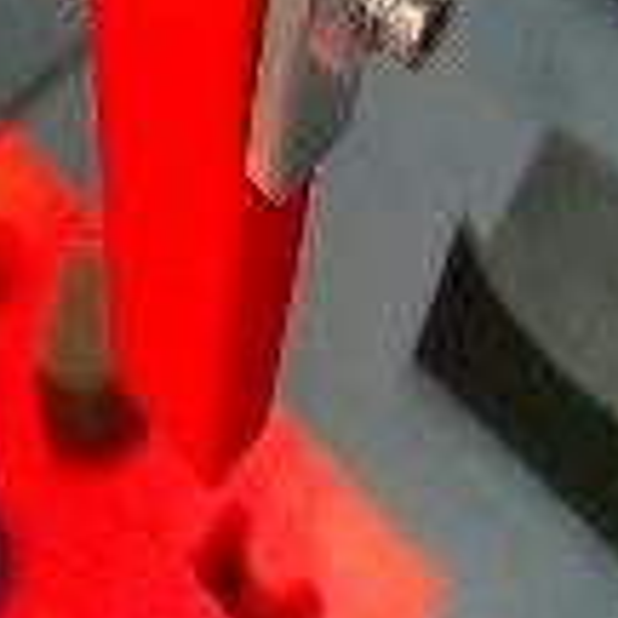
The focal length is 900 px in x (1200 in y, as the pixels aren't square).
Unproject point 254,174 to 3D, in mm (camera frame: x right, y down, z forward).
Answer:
(-9, -17, 147)

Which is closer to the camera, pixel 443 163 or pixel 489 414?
pixel 489 414

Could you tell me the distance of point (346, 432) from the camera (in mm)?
401

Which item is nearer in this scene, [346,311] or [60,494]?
[60,494]

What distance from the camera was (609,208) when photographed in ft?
1.435

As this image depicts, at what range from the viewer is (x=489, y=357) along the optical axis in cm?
38.7

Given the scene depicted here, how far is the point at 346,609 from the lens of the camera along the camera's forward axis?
0.317m

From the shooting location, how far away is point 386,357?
0.420 metres

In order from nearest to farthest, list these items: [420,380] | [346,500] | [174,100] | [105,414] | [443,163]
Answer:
[174,100] < [105,414] < [346,500] < [420,380] < [443,163]

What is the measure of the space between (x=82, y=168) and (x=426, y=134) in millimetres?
177

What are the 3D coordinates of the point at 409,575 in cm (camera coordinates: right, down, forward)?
(3.3, 6.8, 32.6)

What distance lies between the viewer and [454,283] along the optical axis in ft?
1.239

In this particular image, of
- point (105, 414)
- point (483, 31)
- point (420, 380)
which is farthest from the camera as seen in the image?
point (483, 31)

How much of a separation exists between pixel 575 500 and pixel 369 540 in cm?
11.2

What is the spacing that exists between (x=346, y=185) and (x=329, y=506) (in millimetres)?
161

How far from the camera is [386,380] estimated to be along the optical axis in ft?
1.361

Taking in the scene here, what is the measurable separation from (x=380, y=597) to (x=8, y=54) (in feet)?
0.879

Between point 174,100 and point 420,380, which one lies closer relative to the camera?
point 174,100

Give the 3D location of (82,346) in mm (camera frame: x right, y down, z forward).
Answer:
(-73, 9, 284)

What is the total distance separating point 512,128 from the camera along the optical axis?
1.601ft

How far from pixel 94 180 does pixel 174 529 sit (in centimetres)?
17.0

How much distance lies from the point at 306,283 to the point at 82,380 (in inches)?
6.56

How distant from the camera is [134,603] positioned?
30.4cm
